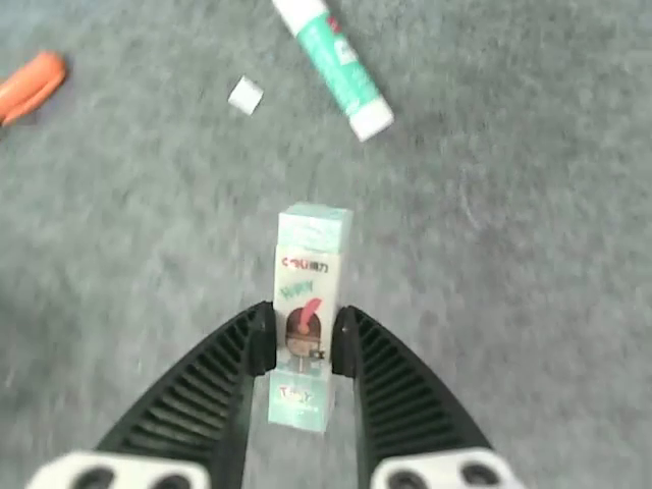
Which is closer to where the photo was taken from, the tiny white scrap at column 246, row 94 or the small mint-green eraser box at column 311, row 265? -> the small mint-green eraser box
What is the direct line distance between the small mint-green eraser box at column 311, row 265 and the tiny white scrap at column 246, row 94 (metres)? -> 0.151 m
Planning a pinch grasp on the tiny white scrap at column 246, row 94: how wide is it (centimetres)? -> 1.5 cm
